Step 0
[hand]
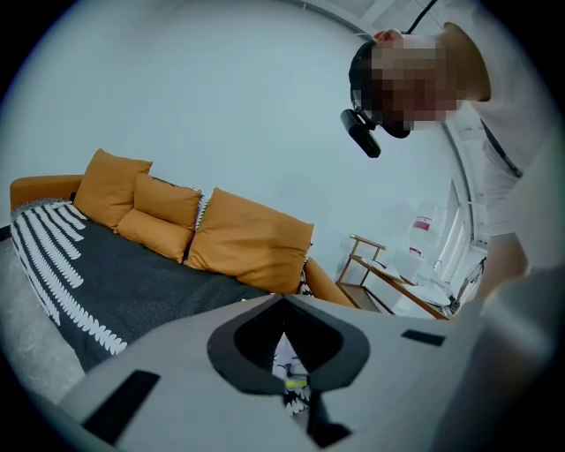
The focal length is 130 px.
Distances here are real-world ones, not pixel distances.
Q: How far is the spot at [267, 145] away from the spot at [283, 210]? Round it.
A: 38 centimeters.
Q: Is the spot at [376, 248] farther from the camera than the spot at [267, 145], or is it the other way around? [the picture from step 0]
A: The spot at [376, 248].
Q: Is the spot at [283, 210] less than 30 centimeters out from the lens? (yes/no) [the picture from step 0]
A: No.
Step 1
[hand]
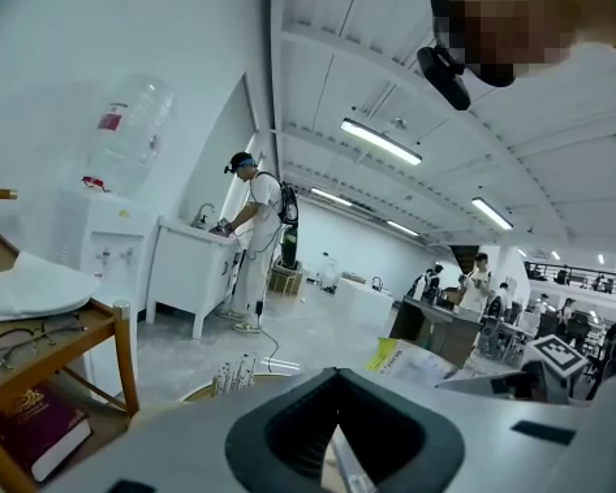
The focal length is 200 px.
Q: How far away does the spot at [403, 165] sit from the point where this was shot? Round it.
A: 343 centimeters.
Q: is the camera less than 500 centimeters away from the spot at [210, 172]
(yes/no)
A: Yes.
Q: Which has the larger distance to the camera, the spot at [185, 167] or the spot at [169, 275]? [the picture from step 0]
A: The spot at [185, 167].
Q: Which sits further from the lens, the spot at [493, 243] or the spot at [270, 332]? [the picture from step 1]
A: The spot at [493, 243].
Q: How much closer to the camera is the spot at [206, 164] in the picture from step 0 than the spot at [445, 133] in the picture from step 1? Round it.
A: 154 centimeters.
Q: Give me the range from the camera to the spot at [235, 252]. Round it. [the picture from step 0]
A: 52 centimeters.
